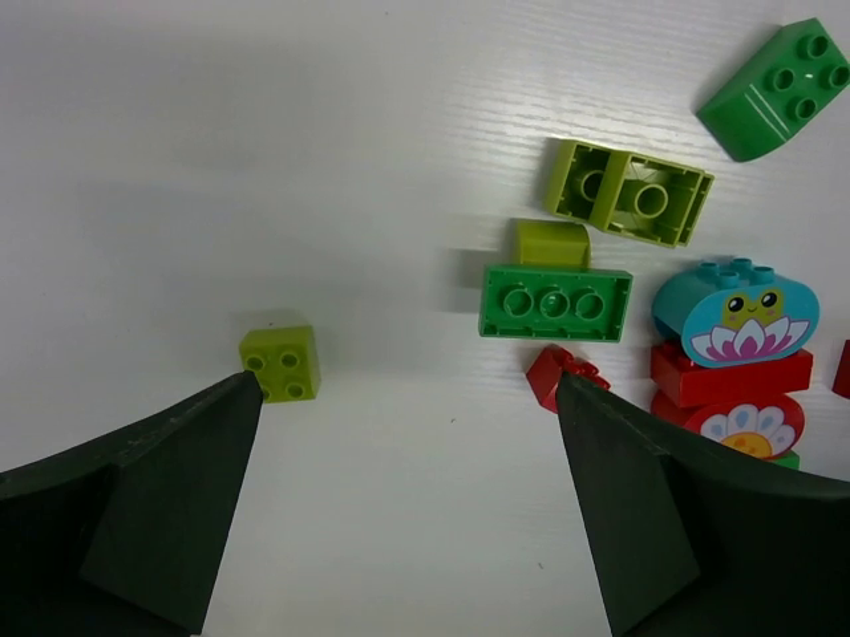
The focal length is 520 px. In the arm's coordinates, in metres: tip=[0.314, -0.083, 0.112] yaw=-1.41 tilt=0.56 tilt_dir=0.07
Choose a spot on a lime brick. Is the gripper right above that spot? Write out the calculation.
Lime brick: pixel (282, 358)
Where the gripper would land: (403, 288)
Offset right in the image ~ -0.057 m
Offset up in the image ~ -0.028 m
Image right, in the arm's axes = (cos(yaw), sin(yaw)) = (cos(-1.41), sin(-1.41)) = (0.160, -0.987)
Image up, in the arm's axes = (-sin(yaw), cos(yaw)) = (0.987, 0.160)
Move = offset right * image right + offset up * image up = -0.057 * (0.160, -0.987) + (-0.028) * (0.987, 0.160) = (-0.037, 0.052) m
New position = tip + move = (0.314, -0.083) + (-0.037, 0.052) = (0.277, -0.031) m
Length of the move = sqrt((-0.037)**2 + 0.052**2) = 0.064 m
Lined up (within 0.02 m)? 0.064 >= 0.02, so no
